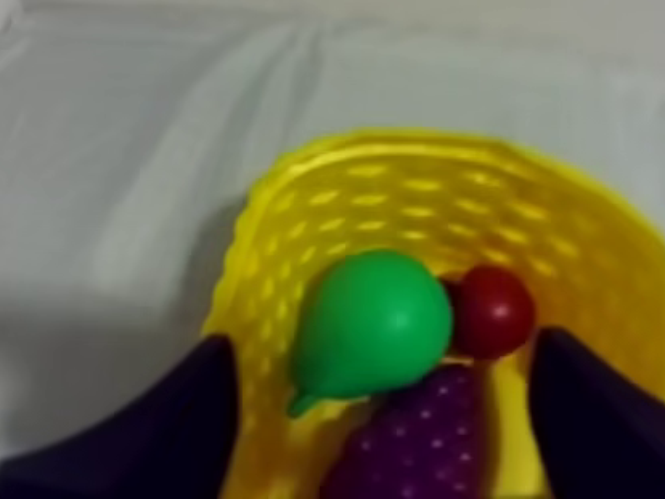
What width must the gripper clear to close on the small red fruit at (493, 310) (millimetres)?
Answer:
43 mm
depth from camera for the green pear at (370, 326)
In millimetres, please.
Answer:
289 mm
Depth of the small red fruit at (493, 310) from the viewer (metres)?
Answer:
0.310 m
